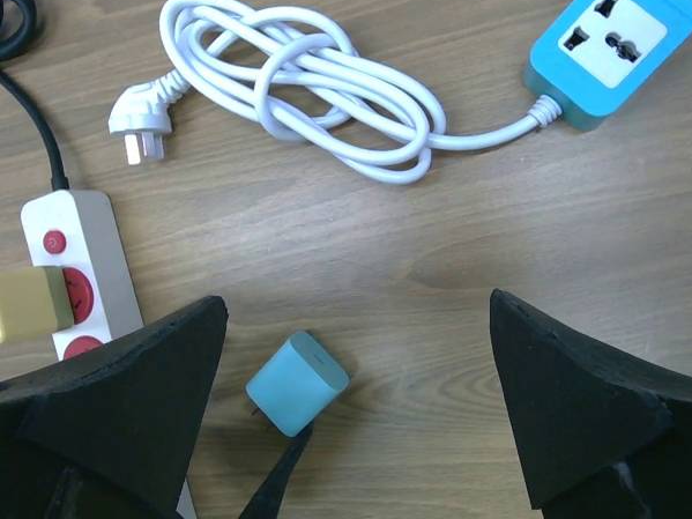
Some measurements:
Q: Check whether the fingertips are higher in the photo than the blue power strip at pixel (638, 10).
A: No.
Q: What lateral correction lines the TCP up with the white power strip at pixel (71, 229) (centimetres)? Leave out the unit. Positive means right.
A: -18.2
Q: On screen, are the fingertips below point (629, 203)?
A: Yes.
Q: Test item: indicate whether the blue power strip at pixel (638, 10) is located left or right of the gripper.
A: right
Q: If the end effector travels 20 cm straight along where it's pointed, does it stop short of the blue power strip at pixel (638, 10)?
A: No.
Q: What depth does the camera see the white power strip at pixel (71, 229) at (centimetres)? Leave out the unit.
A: 28.3
